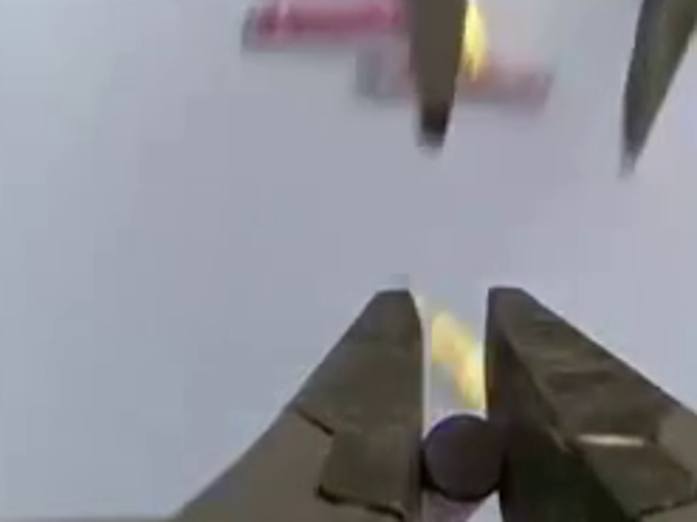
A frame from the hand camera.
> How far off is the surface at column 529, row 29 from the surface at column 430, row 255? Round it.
About 0.16 metres apart.
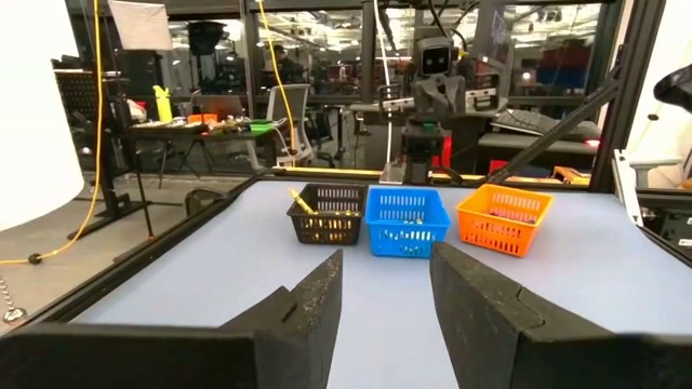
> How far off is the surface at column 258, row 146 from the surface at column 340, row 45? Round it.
About 1.56 metres apart.
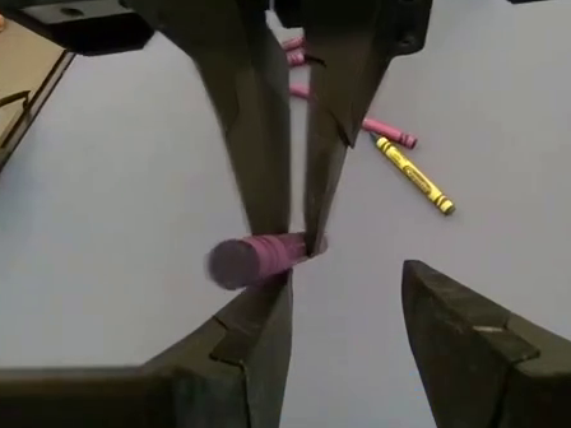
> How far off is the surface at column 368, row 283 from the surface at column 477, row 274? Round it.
About 0.07 metres apart.
